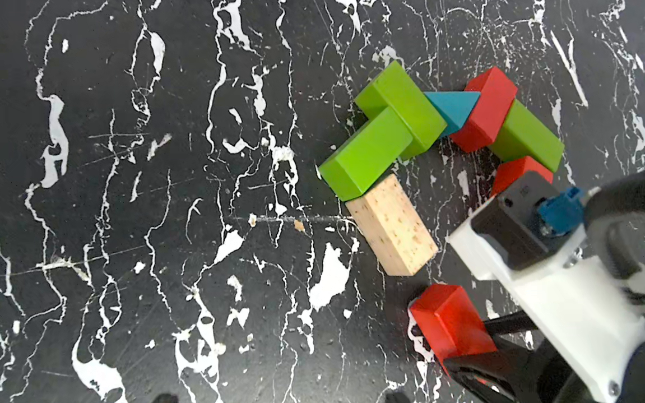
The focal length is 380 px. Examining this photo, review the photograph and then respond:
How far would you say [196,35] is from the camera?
0.249m

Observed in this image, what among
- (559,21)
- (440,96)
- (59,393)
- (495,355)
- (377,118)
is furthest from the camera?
(559,21)

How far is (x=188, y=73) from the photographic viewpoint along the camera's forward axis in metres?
0.243

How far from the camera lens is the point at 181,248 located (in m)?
0.223

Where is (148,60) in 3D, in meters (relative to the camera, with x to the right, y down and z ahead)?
(-0.113, -0.085, 0.233)

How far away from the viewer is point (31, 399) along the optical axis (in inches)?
7.06

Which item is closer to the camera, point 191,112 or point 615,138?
point 191,112

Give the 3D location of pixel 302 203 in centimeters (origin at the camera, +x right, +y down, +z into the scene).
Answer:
(-1.5, 0.1, 26.1)

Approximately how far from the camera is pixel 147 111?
0.746 feet

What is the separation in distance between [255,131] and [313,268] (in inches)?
3.78

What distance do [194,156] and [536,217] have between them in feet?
0.624

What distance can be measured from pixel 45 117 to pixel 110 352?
0.433 feet

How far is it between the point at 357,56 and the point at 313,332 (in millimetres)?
198

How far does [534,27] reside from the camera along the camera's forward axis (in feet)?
1.296

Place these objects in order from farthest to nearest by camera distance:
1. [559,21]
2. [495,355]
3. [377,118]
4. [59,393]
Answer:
[559,21], [377,118], [495,355], [59,393]

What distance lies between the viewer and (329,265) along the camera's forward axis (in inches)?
10.31

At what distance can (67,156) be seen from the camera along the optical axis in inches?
8.04

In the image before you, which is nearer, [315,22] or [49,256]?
[49,256]

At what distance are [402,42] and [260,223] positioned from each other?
19.0 centimetres

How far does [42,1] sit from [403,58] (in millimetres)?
259

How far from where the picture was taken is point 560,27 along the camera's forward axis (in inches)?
16.19

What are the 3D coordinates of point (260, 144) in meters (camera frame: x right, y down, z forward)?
(-0.044, -0.037, 0.256)

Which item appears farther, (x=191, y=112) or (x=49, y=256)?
(x=191, y=112)
